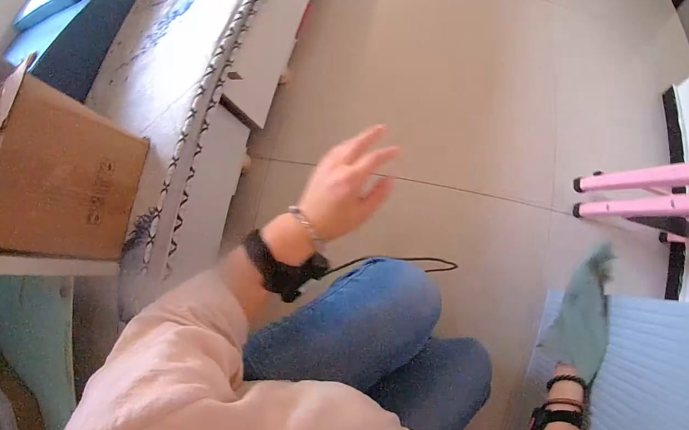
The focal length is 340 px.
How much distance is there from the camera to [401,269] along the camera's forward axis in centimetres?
50.4

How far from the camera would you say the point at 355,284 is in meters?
0.492

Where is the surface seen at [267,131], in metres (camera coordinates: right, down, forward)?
(-0.204, -0.224, 0.865)

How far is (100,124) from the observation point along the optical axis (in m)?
0.412

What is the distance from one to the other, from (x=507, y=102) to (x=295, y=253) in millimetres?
788

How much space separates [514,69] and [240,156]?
81.3 centimetres

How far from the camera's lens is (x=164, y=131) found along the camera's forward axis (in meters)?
0.514

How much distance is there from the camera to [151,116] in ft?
1.771

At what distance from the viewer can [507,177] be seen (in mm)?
825

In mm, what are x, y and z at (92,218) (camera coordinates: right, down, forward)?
(-394, -2, 419)

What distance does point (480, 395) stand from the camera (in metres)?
0.490

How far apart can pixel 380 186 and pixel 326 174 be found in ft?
0.215

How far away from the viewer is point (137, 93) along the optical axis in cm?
54.5

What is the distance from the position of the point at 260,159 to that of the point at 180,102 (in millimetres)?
352

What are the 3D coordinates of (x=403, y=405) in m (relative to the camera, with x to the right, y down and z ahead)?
(0.094, 0.302, 0.468)

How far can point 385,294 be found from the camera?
1.604 ft

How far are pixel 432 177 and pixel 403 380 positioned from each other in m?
0.599
